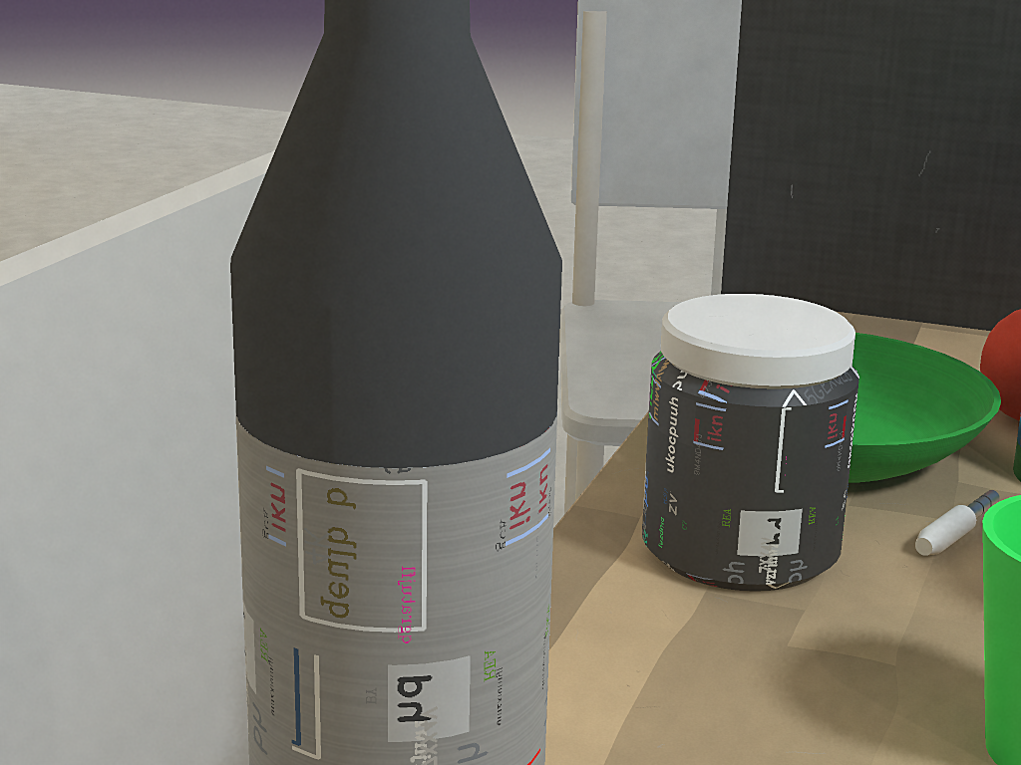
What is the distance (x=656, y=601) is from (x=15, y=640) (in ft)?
0.83

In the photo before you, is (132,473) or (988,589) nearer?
(988,589)

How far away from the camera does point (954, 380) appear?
0.77 metres

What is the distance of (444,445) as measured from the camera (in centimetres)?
34.8

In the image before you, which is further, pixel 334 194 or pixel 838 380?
pixel 838 380

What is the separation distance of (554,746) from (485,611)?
6.45 inches

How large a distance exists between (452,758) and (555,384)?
9.1 centimetres

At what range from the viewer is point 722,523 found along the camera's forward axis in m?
0.61

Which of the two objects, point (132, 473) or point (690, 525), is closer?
point (690, 525)

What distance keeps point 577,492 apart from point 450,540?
134.0 centimetres

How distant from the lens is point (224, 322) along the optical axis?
29.89 inches

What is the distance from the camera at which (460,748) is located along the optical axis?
37.7cm

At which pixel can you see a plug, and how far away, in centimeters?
(953,525), 65.6 centimeters

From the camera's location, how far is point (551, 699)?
1.783 ft

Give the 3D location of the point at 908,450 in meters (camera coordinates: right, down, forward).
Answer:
(0.167, 0.029, 0.675)

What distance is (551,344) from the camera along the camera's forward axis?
0.36m

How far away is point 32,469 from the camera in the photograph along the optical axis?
63.1cm

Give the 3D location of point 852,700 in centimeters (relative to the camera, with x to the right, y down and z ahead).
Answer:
(11.6, 10.8, 54.7)
